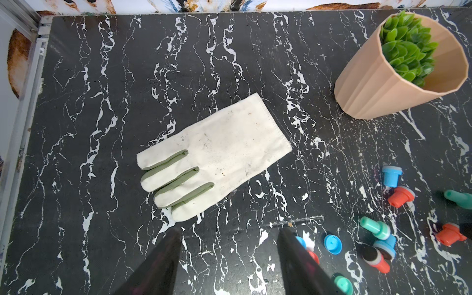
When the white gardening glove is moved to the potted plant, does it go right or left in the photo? Right
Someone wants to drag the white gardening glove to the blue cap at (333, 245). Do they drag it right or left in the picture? Right
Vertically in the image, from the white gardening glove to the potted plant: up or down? Up
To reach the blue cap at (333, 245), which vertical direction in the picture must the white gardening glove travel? Down
